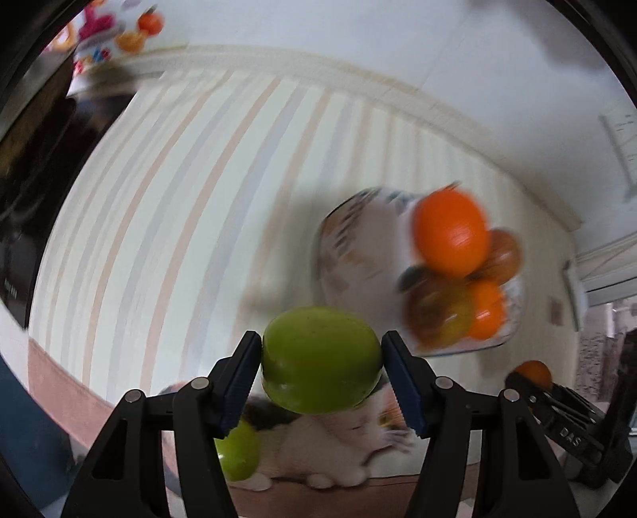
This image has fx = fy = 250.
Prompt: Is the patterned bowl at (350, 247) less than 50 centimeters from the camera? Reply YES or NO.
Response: YES.

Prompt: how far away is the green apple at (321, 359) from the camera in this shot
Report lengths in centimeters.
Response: 9.3

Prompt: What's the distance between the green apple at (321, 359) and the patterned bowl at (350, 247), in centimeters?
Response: 14.5

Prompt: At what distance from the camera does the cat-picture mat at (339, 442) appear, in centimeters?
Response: 18.7

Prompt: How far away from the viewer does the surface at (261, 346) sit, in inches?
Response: 4.2

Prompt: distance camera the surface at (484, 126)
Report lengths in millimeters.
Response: 282

